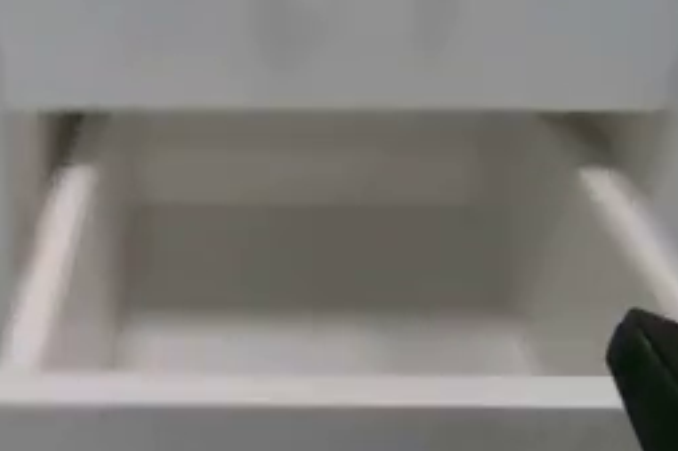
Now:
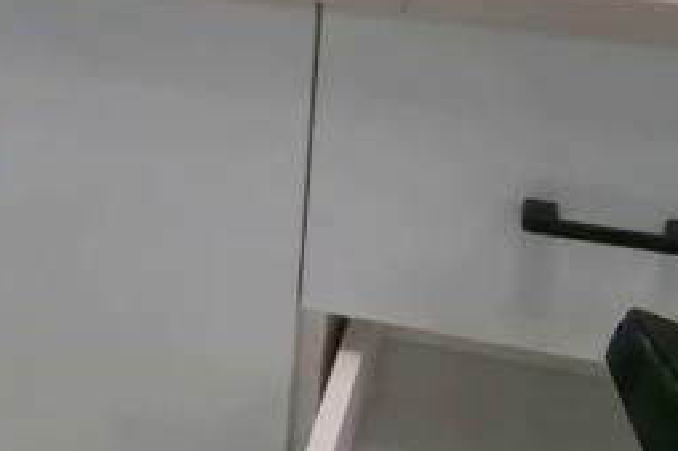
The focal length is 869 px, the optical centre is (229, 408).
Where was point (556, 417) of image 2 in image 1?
[346, 251]
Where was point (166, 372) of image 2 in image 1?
out of view
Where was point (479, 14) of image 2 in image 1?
out of view
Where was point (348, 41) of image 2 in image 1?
out of view
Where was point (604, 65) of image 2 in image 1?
out of view
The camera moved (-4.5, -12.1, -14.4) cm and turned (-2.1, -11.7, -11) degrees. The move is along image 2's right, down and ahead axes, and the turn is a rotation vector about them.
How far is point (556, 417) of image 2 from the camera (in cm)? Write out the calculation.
Same point in image 1: (346, 251)
Lens distortion: small
Without the rotation = (346, 251) rotated by (2.1, 11.7, 11) degrees = (568, 253)
Parallax in y = 253 − 417 = -164 px
Pixels from centre = 253 − 408 = -155 px
Depth = (focal length × move down − pixels from centre × move ahead) ÷ parallax = (869 × (-12.1) − (-155) × (-14.4)) ÷ (-164) = (-10514.9 − 2232) ÷ (-164) = -12746.9 ÷ (-164) = 77.7 cm
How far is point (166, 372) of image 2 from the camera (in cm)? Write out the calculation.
Same point in image 1: out of view, so can't triangulate
Depth ≈ 70.1 cm
